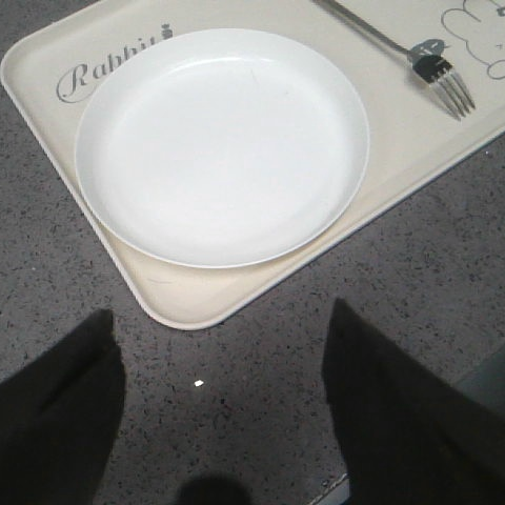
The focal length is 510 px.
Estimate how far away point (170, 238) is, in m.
0.307
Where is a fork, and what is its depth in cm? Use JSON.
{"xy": [433, 68], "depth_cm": 34.3}
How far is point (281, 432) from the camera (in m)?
0.256
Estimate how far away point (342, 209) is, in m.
0.295
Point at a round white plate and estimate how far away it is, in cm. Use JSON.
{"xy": [221, 149], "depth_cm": 33.6}
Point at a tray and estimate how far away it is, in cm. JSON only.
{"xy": [55, 67], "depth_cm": 38.3}
